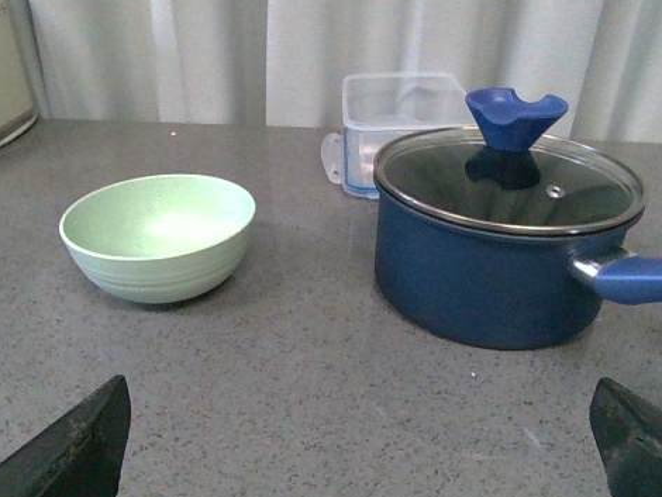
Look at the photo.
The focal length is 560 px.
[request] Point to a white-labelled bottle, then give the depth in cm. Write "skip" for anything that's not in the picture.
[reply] skip
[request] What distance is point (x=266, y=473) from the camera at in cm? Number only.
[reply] 26.5
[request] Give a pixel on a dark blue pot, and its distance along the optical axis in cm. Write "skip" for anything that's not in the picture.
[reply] (x=503, y=251), 31.0 cm
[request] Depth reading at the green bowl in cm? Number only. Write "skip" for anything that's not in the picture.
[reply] 43.7
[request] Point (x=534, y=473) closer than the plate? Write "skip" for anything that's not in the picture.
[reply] skip
